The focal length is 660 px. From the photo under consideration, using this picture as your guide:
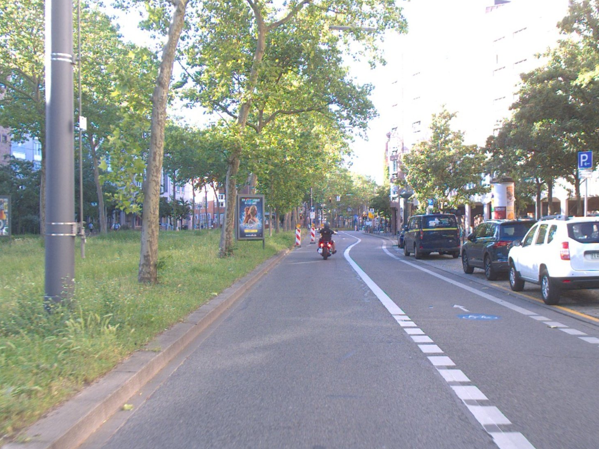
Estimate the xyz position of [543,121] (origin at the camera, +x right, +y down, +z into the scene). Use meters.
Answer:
(8.62, -3.45, 23.00)

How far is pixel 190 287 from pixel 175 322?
143 inches

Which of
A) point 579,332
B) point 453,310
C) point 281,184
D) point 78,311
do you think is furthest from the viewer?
point 281,184

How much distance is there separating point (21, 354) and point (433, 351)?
175 inches

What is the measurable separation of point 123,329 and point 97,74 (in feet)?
114

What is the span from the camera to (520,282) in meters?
15.2

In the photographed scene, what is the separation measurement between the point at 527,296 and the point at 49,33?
10333 millimetres

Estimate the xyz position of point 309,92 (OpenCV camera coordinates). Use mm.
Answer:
(478, -5900, 31018)

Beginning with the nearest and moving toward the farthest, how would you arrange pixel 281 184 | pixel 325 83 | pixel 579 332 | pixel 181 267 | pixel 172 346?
pixel 172 346 < pixel 579 332 < pixel 181 267 < pixel 325 83 < pixel 281 184

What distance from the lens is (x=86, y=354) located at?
6.51m

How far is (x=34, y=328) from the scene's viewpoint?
25.0 ft

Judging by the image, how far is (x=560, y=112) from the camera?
2058 centimetres

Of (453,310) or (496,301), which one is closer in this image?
(453,310)

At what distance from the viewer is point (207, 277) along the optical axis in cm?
1454

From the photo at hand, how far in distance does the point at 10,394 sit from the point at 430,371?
3915mm

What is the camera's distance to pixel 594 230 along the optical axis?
44.5 feet

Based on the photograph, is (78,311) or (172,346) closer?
(172,346)

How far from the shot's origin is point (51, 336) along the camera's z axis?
24.5ft

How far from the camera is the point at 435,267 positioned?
911 inches

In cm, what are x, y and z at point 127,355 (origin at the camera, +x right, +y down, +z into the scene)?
(-173, 126, 679)

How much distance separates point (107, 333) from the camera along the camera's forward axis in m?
6.95

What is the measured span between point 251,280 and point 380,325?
6.73 m

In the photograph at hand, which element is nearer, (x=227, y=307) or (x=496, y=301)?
(x=227, y=307)
